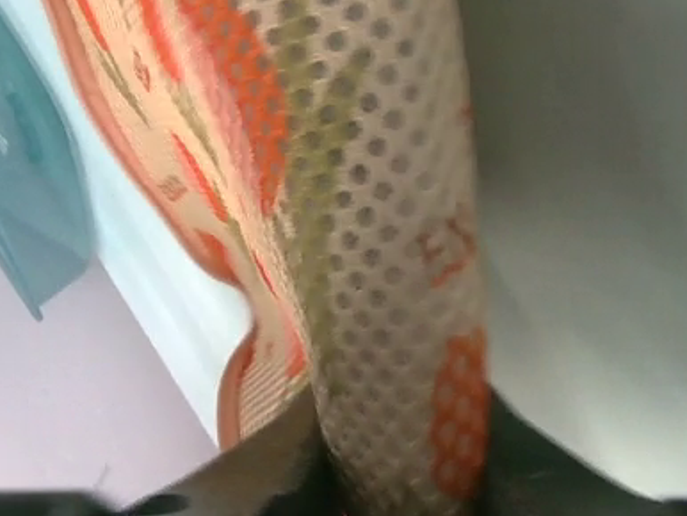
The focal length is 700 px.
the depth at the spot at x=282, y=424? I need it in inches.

Approx. 4.2 in

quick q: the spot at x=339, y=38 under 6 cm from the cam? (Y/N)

N

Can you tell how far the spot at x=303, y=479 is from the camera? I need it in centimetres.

Approx. 8.5 cm

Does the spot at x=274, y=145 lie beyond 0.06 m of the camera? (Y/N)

Y

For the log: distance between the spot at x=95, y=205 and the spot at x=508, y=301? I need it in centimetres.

Approx. 50.1 cm

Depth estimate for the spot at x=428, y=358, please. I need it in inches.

Approx. 3.6 in

